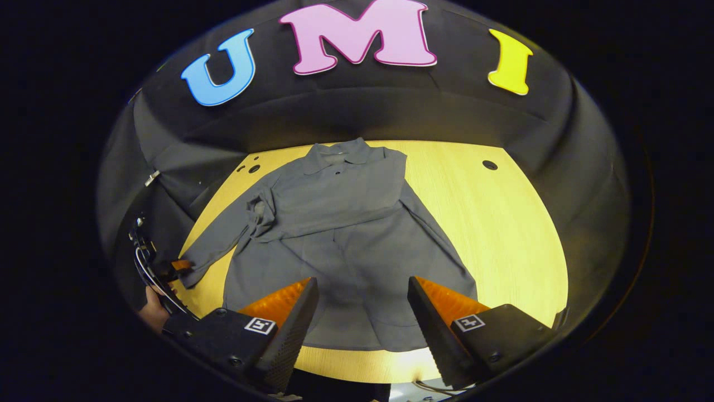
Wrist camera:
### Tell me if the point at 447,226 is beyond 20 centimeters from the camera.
yes

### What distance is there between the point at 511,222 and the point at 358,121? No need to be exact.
54 centimeters

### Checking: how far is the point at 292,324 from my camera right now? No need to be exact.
7 centimeters

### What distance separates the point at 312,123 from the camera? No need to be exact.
52 centimeters

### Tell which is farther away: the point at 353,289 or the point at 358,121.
the point at 358,121

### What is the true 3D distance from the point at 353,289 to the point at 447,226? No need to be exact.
24 centimeters

